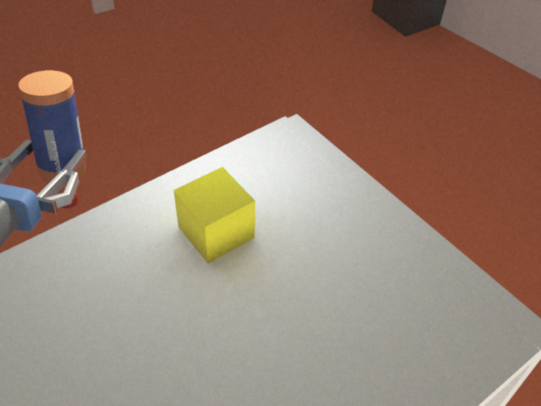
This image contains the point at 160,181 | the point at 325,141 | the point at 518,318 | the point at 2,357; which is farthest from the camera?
the point at 325,141

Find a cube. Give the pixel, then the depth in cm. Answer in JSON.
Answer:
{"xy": [215, 214], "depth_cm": 35.9}

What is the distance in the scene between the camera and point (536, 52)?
2664 mm

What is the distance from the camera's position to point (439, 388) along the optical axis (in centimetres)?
32.9

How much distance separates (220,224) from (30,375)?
13.2 cm

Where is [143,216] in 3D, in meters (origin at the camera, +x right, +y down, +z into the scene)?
(-0.085, 0.009, 0.404)

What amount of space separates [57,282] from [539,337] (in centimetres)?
28.8

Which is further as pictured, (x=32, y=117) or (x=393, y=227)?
(x=32, y=117)

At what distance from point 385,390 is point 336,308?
0.184ft

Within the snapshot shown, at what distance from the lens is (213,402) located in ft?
1.05

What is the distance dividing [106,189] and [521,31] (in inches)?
74.85

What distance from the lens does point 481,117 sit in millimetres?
2516

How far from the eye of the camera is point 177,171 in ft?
1.42

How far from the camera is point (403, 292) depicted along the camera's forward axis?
370 millimetres

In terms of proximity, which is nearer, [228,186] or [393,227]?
[228,186]

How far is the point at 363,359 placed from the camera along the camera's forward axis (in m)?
0.34

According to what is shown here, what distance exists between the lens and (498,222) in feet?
7.01

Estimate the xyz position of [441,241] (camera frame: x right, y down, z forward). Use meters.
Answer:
(0.112, 0.025, 0.396)
